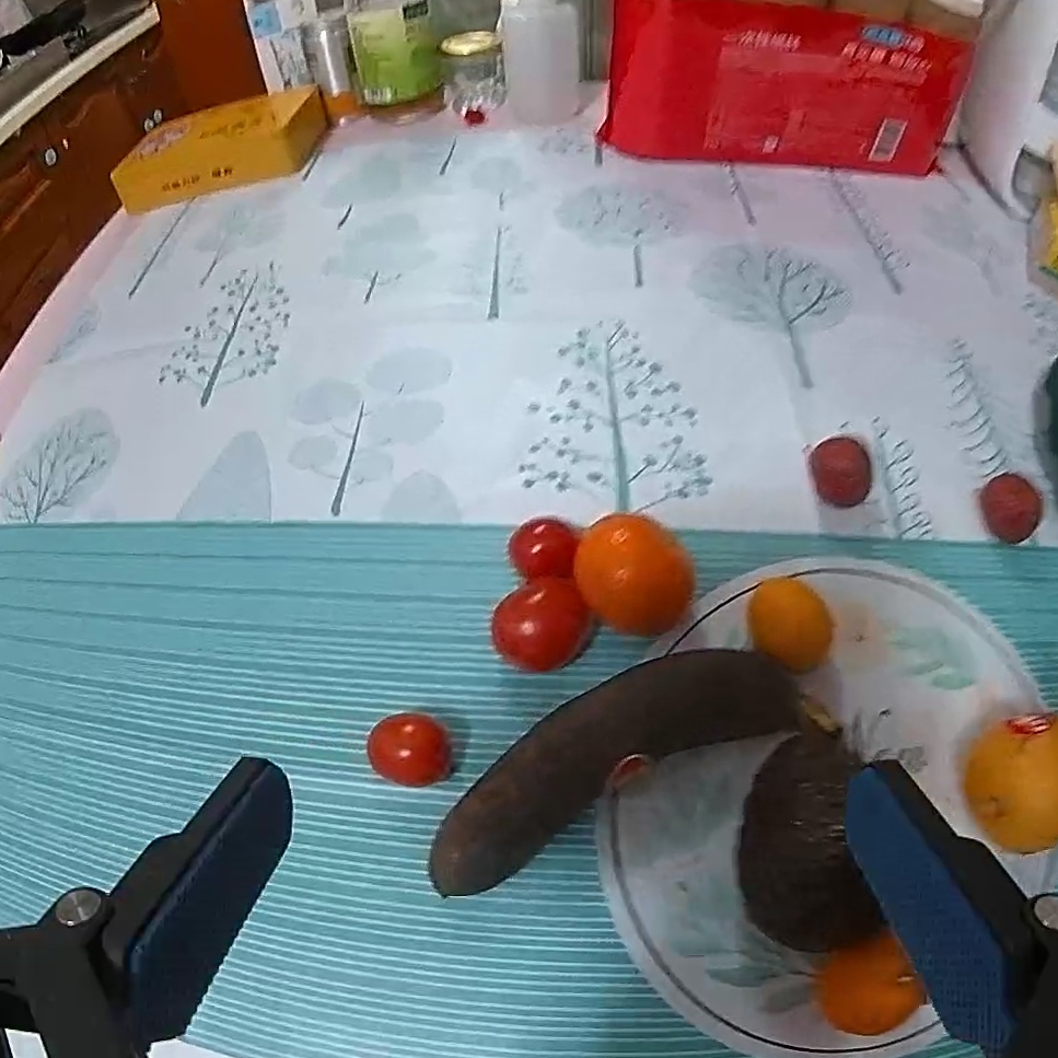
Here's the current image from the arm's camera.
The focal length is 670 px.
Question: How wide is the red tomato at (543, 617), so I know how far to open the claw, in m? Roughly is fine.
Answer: 0.04 metres

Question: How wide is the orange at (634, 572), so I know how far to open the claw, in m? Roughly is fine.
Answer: 0.04 metres

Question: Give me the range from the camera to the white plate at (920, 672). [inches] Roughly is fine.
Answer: 10 inches

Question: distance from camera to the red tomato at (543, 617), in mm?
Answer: 234 millimetres

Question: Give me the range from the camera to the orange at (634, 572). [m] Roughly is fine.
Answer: 0.23 metres

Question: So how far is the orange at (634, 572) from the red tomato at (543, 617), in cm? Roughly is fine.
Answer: 4 centimetres

